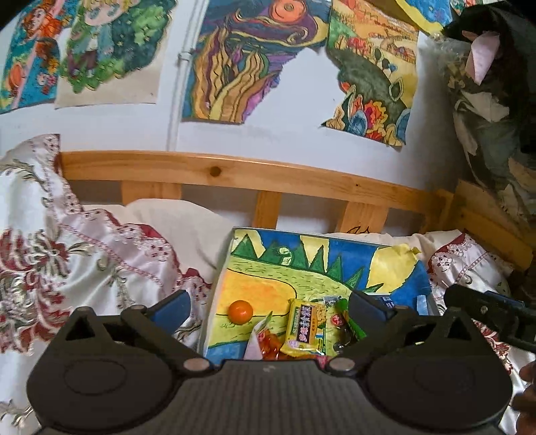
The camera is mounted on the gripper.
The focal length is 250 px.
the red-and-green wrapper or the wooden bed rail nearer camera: the red-and-green wrapper
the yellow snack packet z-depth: 308mm
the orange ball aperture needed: 37mm
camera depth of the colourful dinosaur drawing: 418mm
